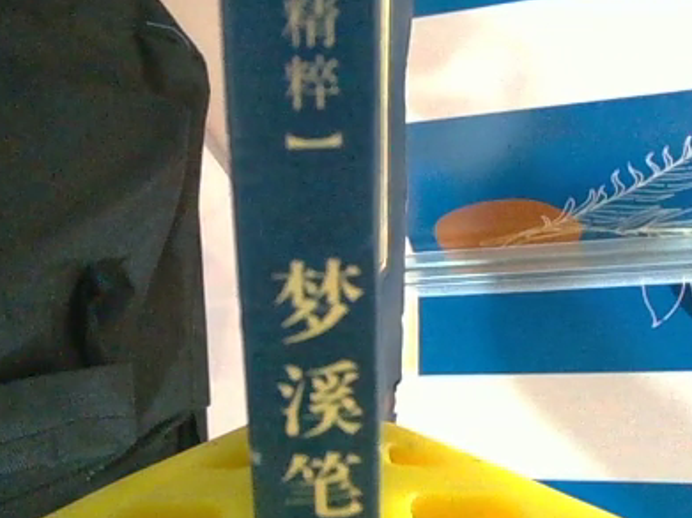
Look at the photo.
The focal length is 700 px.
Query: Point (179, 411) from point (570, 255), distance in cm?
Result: about 55.5 cm
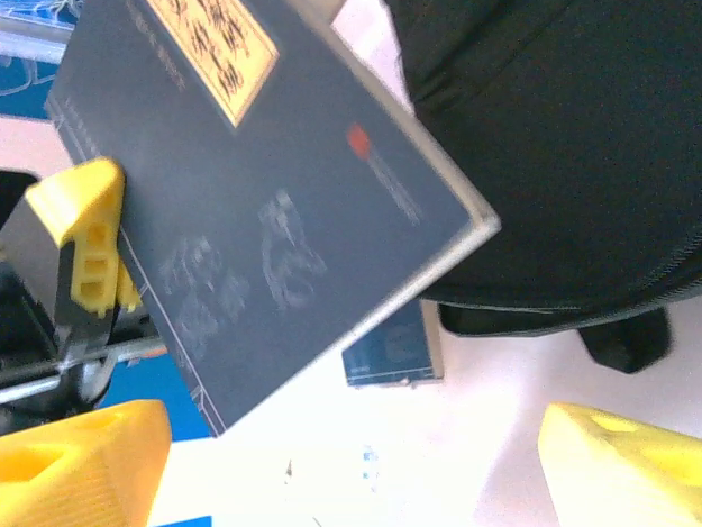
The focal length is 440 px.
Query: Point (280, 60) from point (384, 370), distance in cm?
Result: about 36.6 cm
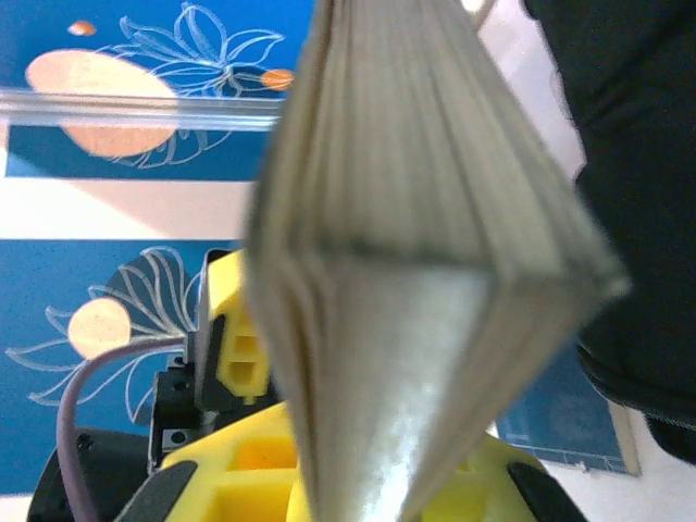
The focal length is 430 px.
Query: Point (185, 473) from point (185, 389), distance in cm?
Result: about 14.4 cm
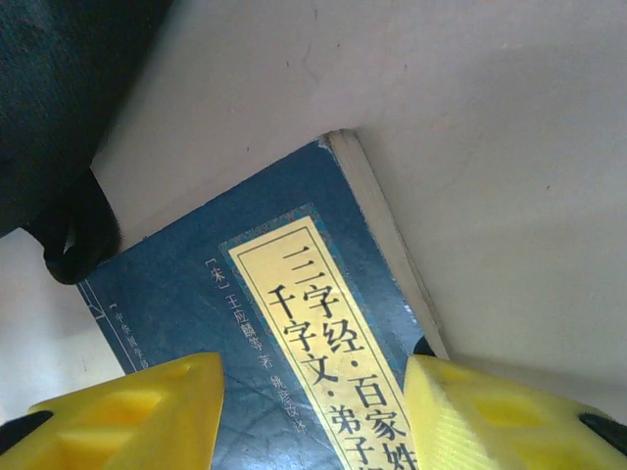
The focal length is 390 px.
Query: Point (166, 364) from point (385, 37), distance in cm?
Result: about 8.6 cm
